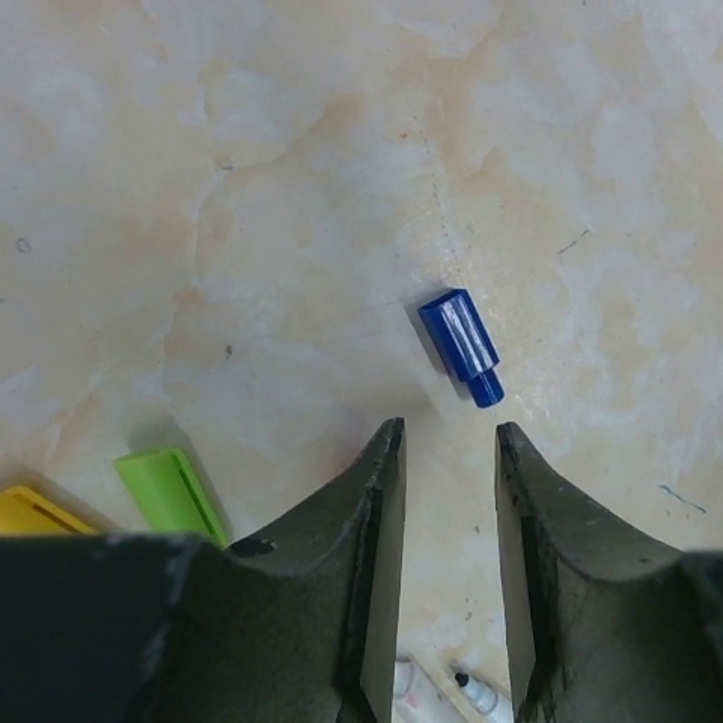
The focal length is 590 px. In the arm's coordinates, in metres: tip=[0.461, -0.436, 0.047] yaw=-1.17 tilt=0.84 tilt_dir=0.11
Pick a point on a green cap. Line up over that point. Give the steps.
Green cap: at (160, 478)
Where the gripper would land: (430, 422)
Error right in the image: about -0.071 m
Error up in the image: about -0.008 m
Image right, in the arm's axes = (cos(yaw), sin(yaw)) = (cos(-1.17), sin(-1.17)) = (0.390, -0.921)
Image up, in the arm's axes = (-sin(yaw), cos(yaw)) = (0.921, 0.390)
Move = error right * image right + error up * image up = -0.071 * (0.390, -0.921) + (-0.008) * (0.921, 0.390) = (-0.035, 0.062) m
Goal = tip + move = (0.461, -0.436) + (-0.035, 0.062) = (0.426, -0.374) m
Length of the move = sqrt((-0.035)^2 + 0.062^2) = 0.071 m
Lined up before the move (within 0.02 m)? 0.071 >= 0.02, so no
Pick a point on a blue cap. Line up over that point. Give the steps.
Blue cap: at (454, 324)
Where the gripper would land: (430, 422)
Error right in the image: about 0.004 m
Error up in the image: about 0.029 m
Image right, in the arm's axes = (cos(yaw), sin(yaw)) = (cos(-1.17), sin(-1.17)) = (0.390, -0.921)
Image up, in the arm's axes = (-sin(yaw), cos(yaw)) = (0.921, 0.390)
Move = error right * image right + error up * image up = 0.004 * (0.390, -0.921) + 0.029 * (0.921, 0.390) = (0.028, 0.008) m
Goal = tip + move = (0.461, -0.436) + (0.028, 0.008) = (0.489, -0.428) m
Length of the move = sqrt(0.028^2 + 0.008^2) = 0.029 m
Lined up before the move (within 0.02 m)? 0.029 >= 0.02, so no
